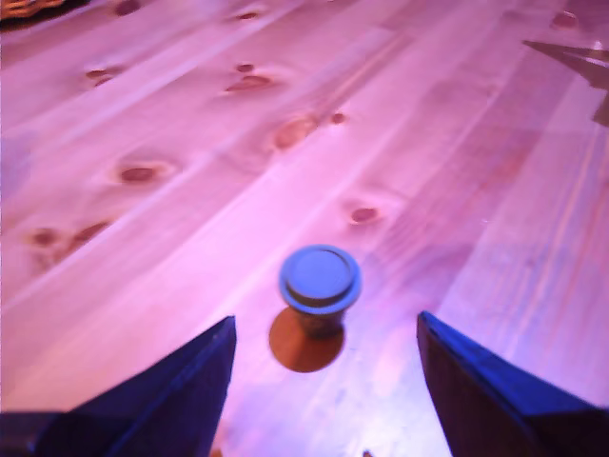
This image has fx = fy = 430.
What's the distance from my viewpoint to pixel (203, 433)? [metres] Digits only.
0.106
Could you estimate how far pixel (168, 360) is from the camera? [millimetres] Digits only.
102
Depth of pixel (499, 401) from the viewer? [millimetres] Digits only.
83
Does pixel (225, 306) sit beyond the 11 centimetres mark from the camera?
Yep
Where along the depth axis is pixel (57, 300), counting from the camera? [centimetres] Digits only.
22.5
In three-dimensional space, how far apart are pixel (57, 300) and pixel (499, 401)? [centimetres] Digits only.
21.7
